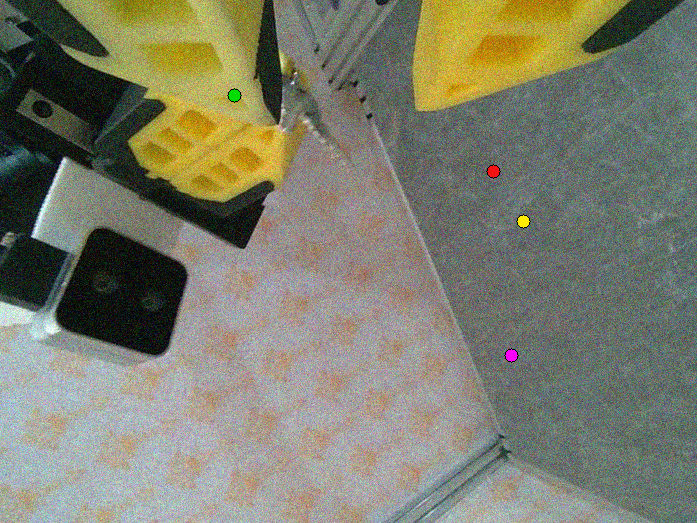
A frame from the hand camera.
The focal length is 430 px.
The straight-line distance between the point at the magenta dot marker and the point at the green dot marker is 62 cm.
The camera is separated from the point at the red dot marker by 51 cm.
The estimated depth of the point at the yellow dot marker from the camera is 50 cm.
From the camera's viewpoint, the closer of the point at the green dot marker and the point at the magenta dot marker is the point at the green dot marker.
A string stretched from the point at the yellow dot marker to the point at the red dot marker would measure 7 cm.
